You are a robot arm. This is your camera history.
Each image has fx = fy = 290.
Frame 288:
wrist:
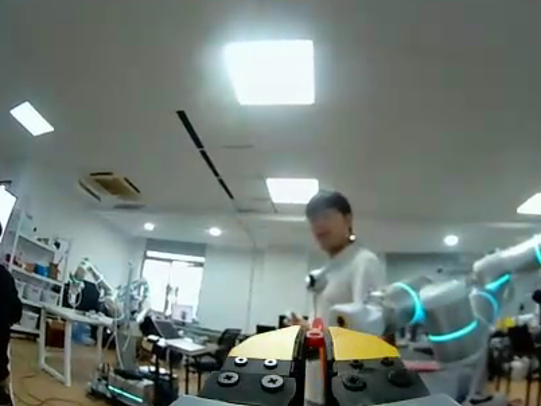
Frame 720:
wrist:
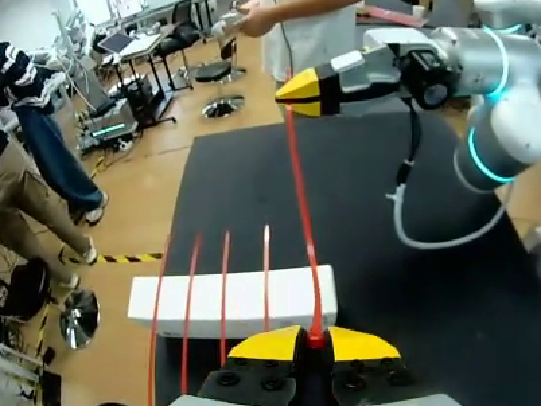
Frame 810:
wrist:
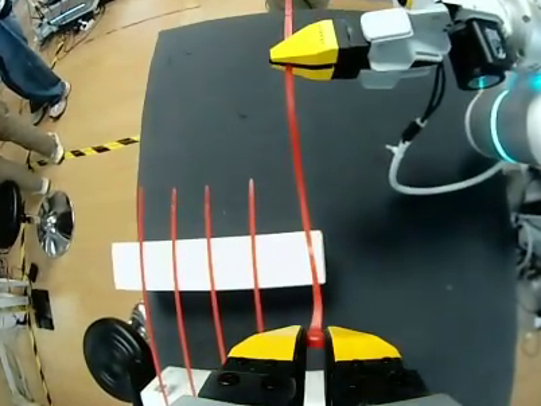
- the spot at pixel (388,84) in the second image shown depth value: 0.3 metres
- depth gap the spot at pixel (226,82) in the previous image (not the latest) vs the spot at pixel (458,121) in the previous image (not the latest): 0.9 metres
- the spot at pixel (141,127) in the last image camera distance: 0.5 metres
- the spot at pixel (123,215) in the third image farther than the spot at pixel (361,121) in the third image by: 0.8 metres
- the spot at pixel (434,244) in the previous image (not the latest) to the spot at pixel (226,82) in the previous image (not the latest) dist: 2.7 metres
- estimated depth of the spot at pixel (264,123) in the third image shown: 0.5 metres
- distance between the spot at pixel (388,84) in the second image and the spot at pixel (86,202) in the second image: 2.0 metres
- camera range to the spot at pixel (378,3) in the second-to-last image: 1.5 metres
